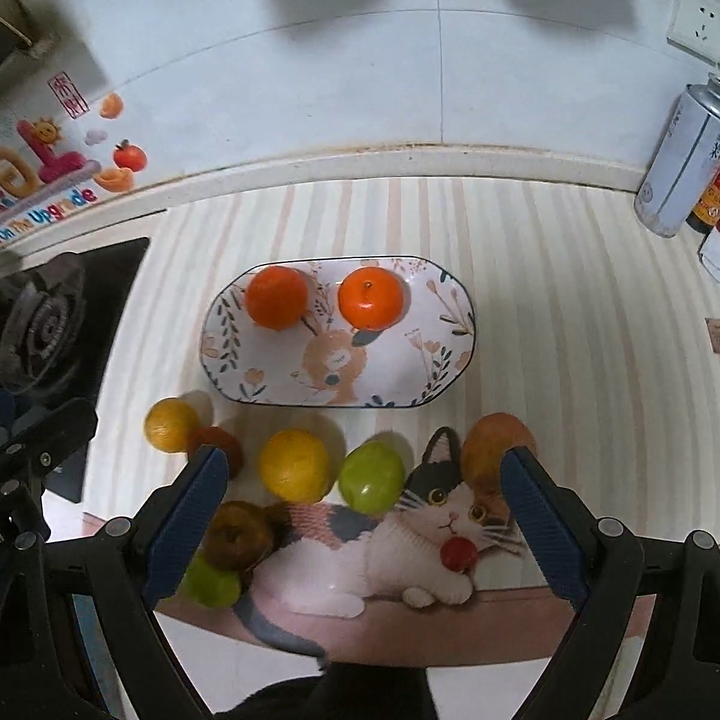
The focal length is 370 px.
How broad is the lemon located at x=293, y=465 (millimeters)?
67 mm.
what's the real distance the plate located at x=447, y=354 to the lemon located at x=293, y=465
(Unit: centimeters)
17.3 cm.
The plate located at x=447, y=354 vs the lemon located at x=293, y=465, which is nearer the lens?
The lemon.
